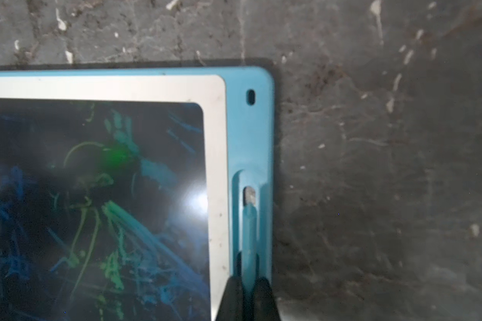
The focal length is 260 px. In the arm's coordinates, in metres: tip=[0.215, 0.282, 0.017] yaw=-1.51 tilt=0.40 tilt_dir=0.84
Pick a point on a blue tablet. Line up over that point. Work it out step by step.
Blue tablet: at (78, 183)
Spot straight below the gripper: (262, 277)
Offset right in the image ≈ -0.084 m
Offset up in the image ≈ 0.028 m
Image right, in the arm's axes = (cos(yaw), sin(yaw)) = (cos(-1.51), sin(-1.51)) = (0.061, -0.998)
Image up, in the arm's axes = (-sin(yaw), cos(yaw)) = (0.998, 0.061)
Move = offset right × image right + offset up × image up = -0.084 × (0.061, -0.998) + 0.028 × (0.998, 0.061) = (0.023, 0.086) m
New position = tip + move = (0.215, 0.282) + (0.023, 0.086) = (0.238, 0.368) m
Length of the move = √(0.023² + 0.086²) = 0.089 m
Already lined up (within 0.02 m)? 0.089 ≥ 0.02, so no
